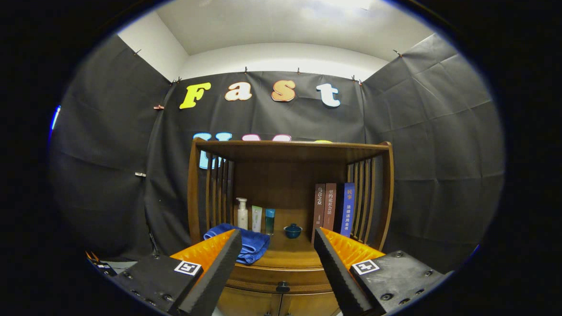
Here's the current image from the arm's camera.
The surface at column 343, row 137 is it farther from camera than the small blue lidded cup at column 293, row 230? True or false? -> True
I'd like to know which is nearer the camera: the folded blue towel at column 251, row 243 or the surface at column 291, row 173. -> The folded blue towel at column 251, row 243
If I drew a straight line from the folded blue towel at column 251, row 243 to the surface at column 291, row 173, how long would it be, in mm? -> 394 mm
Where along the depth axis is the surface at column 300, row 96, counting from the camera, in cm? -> 126.9 cm
